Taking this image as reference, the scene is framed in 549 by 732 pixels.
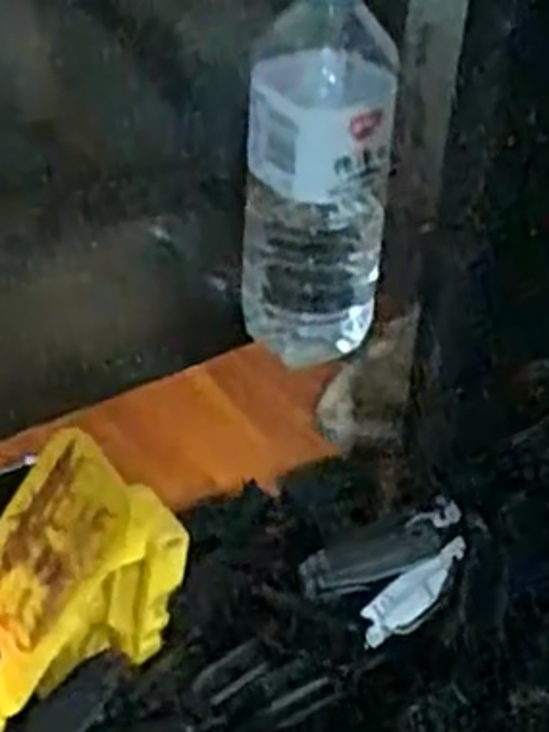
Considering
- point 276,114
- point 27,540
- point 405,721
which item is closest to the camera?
point 405,721

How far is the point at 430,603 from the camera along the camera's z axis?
429mm

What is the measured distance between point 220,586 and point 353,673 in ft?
0.23

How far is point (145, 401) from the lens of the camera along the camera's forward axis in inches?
25.45

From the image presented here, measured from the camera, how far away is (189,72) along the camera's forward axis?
25.88 inches

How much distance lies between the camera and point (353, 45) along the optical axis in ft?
2.00

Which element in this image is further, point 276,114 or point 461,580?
point 276,114

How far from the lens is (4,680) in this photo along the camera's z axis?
42.6 cm

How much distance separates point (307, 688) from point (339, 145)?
274mm

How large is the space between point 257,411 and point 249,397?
13 millimetres

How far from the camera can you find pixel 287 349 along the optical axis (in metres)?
0.68

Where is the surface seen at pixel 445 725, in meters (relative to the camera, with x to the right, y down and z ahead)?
(0.055, 0.115, 0.396)

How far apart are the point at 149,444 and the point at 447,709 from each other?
24.8cm

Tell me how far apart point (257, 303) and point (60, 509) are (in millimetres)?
262

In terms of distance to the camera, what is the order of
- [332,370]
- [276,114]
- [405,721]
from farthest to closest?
[332,370] → [276,114] → [405,721]

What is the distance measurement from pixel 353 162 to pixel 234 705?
10.99 inches

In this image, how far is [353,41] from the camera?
0.61 metres

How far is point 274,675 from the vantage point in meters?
0.42

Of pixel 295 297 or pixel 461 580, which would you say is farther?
pixel 295 297

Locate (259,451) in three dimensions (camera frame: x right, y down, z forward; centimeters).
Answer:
(-0.7, 4.2, 60.3)

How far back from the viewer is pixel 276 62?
0.62 meters

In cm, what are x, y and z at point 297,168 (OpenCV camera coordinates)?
(1.1, -9.5, 60.0)

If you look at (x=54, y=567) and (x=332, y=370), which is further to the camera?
(x=332, y=370)
